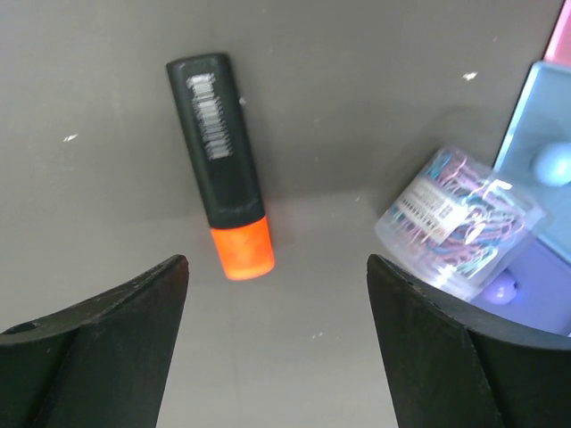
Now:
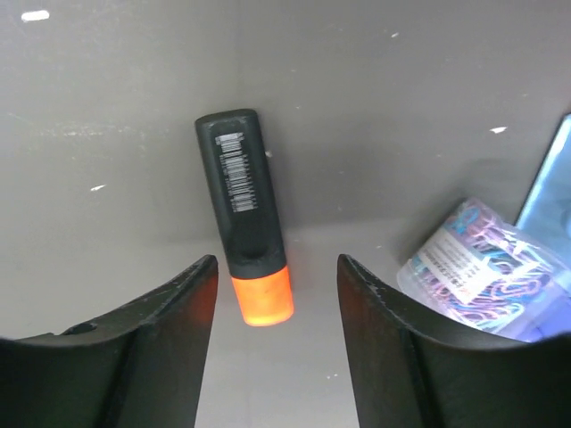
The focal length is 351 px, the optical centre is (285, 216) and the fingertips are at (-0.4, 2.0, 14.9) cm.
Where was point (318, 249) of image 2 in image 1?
[298, 202]
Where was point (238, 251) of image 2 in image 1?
[216, 199]
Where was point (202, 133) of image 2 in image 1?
[174, 75]
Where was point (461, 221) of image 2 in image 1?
[435, 166]
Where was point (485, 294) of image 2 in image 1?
[460, 238]
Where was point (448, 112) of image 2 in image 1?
[420, 57]
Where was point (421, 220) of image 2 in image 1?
[398, 171]
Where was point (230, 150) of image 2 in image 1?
[202, 93]
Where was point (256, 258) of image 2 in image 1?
[233, 207]
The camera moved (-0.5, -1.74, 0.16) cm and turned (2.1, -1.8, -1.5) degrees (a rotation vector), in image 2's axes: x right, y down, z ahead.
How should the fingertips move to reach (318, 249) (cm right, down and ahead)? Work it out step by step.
Match in image 1: (298, 202)
Lens distortion: small
Corrected for the turn = (298, 202) rotated by (-2.1, 1.8, 1.5) degrees = (309, 215)
Disparity in y = 215 - 249 = -34 px
Pixels from centre = 215 - 216 = -1 px
Depth = (focal length · move down - pixels from centre · move ahead) / disparity = (351 · (-1.74) - (-1) · 0.16) / (-34) = (-610.74 - (-0.16)) / (-34) = -610.58 / (-34) = 18.0 cm
Right of the camera = (x - centre x) · depth / focal length = (318 - 285) · 18.0 / 351 = 1.7 cm
Down from the camera = (y - centre y) · depth / focal length = (249 - 216) · 18.0 / 351 = 1.7 cm
From the fingertips = (right, down, depth) - fingertips = (1.7, 1.7, 18.0) - (-0.4, 2.0, 14.9) = (2.1, -0.3, 3.1) cm
Between the fingers? no
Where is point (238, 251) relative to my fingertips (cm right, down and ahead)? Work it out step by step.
Match in image 1: (216, 199)
Lens distortion: small
Corrected for the turn = (216, 199) rotated by (-2.1, 1.8, 1.5) degrees = (228, 210)
Disparity in y = 210 - 251 = -41 px
Pixels from centre = 210 - 216 = -6 px
Depth = (focal length · move down - pixels from centre · move ahead) / disparity = (351 · (-1.74) - (-6) · 0.16) / (-41) = (-610.74 - (-0.96)) / (-41) = -609.78 / (-41) = 14.9 cm
Right of the camera = (x - centre x) · depth / focal length = (238 - 285) · 14.9 / 351 = -2.0 cm
Down from the camera = (y - centre y) · depth / focal length = (251 - 216) · 14.9 / 351 = 1.5 cm
From the fingertips = (right, down, depth) - fingertips = (-2.0, 1.5, 14.9) - (-0.4, 2.0, 14.9) = (-1.6, -0.5, 0.0) cm
Between the fingers? yes
